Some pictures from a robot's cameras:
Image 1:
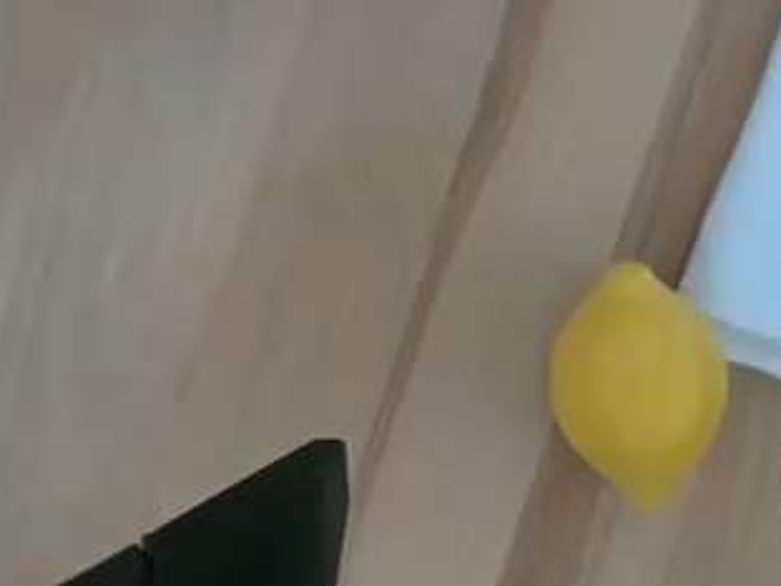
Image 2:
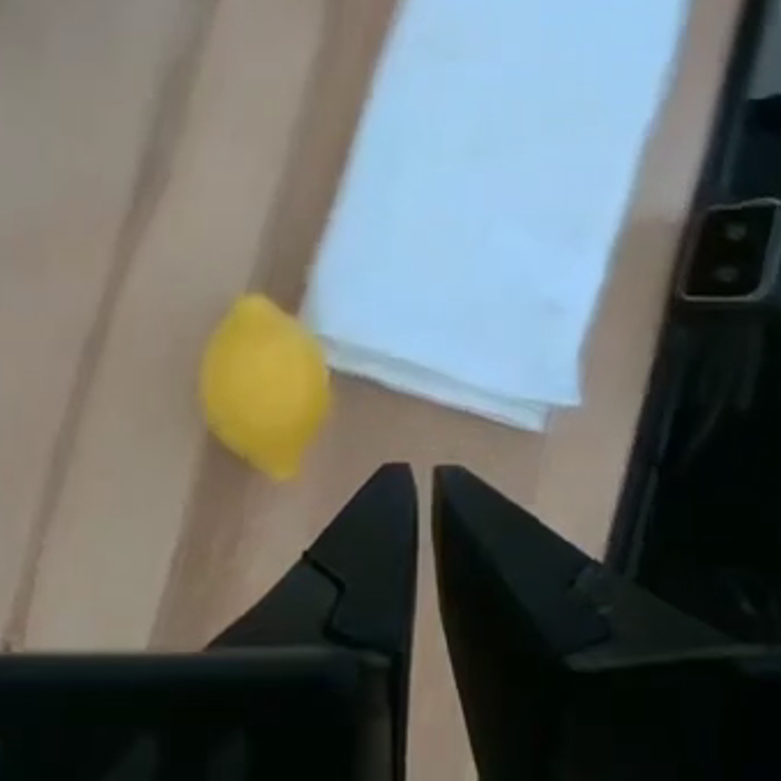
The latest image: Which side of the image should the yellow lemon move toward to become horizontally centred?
Right

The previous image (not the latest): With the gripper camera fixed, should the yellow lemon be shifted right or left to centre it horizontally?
Left

